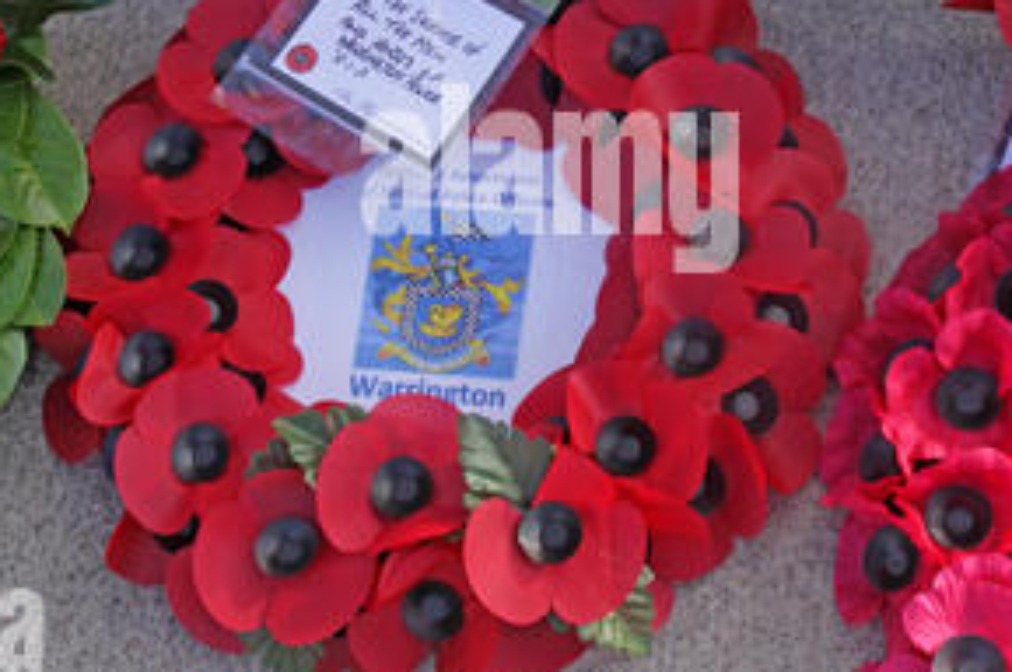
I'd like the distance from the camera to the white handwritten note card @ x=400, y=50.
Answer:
1.52 m
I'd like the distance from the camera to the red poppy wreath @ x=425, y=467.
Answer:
1.39 m
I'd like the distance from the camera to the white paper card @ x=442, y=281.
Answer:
1.50 m
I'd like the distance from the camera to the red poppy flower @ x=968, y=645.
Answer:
1.33 m
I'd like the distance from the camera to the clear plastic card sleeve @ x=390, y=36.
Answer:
1.53 m
